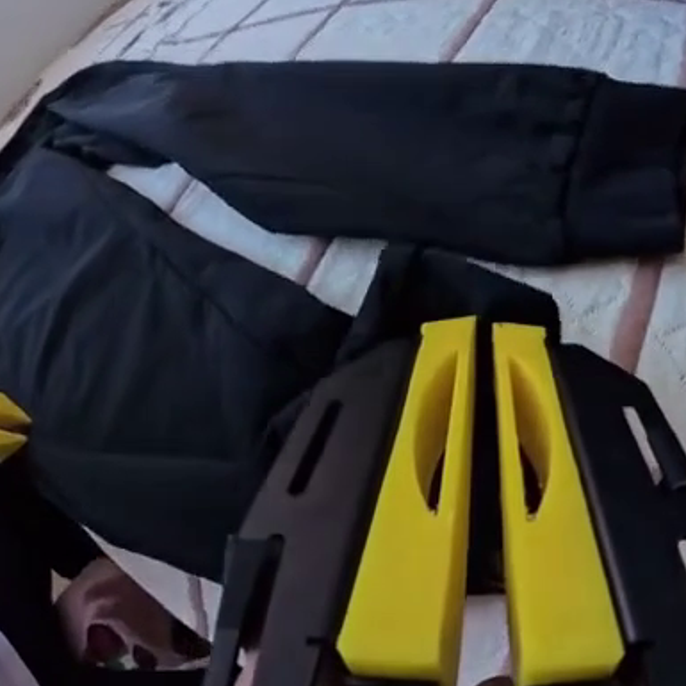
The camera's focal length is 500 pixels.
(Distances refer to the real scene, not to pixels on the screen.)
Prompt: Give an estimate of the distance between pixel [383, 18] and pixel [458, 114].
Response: Around 24 cm

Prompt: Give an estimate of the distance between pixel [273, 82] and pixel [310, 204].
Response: Around 16 cm

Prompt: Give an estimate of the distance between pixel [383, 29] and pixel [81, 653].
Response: Around 76 cm

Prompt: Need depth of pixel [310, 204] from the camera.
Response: Around 31 cm

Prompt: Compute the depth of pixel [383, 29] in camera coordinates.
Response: Around 43 cm

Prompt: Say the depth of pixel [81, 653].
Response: Around 52 cm

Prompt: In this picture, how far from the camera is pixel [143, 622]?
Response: Around 57 cm

